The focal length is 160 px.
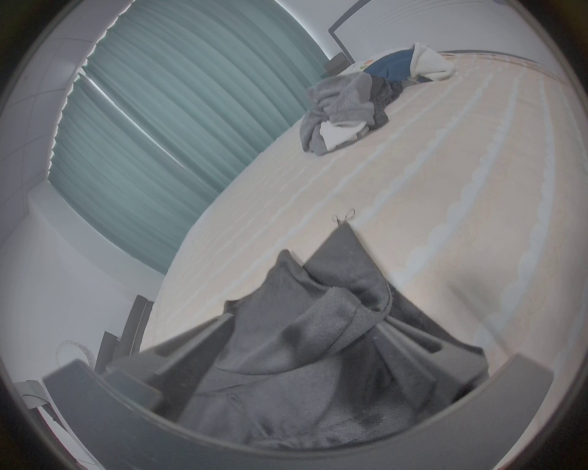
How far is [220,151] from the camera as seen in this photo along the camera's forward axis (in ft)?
4.31

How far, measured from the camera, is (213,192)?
152.8 cm

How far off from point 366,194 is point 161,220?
2165 millimetres

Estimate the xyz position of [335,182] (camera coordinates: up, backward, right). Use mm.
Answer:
(85, -243, 66)

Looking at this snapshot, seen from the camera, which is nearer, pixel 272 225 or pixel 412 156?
pixel 412 156

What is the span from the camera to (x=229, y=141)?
1.28 meters

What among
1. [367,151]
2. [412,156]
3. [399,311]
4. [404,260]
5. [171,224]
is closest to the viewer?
[399,311]

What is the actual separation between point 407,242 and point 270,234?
212 mm

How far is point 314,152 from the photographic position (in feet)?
1.16

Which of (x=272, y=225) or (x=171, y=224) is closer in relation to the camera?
(x=272, y=225)

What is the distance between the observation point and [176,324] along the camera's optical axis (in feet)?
1.12

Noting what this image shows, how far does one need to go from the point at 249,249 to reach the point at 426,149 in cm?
32.8

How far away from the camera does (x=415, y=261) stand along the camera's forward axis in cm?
10.8

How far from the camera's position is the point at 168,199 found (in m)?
1.44

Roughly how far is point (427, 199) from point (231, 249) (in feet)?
1.20

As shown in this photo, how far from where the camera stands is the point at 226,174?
145.5 cm

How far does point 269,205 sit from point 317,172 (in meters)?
0.13

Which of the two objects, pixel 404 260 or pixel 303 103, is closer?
pixel 404 260

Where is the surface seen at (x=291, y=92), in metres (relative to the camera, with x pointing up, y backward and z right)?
(1.287, -1.137, -0.022)

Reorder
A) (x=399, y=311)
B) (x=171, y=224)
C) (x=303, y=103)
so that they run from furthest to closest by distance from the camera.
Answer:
(x=171, y=224) → (x=303, y=103) → (x=399, y=311)

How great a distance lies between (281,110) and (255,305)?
1.60 m

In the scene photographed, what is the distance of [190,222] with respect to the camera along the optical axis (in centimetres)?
166.5

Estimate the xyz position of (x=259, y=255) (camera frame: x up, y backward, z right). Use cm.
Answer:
(-3.4, -26.1, -5.7)
